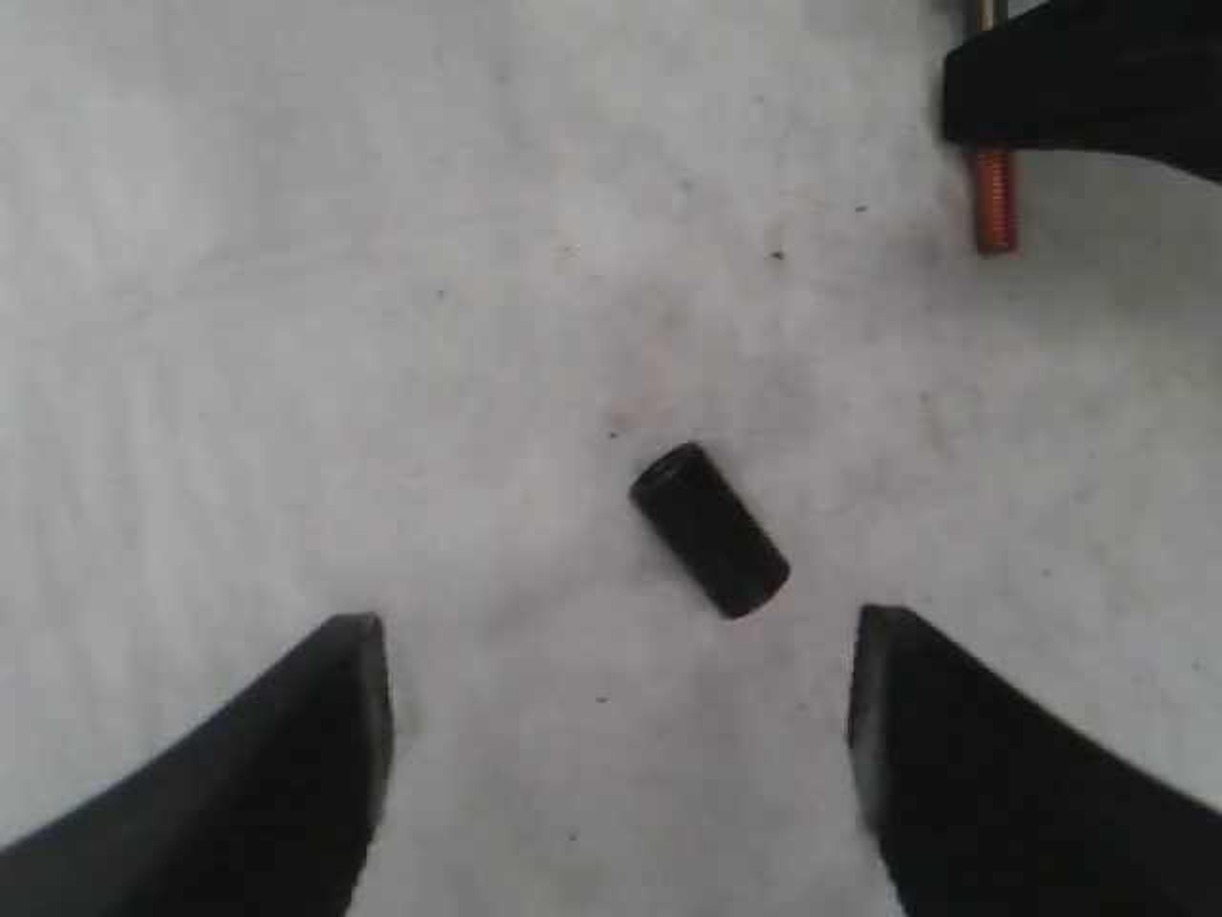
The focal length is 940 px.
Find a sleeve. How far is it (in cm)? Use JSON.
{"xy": [711, 530], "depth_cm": 18.8}
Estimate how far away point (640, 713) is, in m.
0.19
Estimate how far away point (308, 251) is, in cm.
17.8
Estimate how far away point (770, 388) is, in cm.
20.5
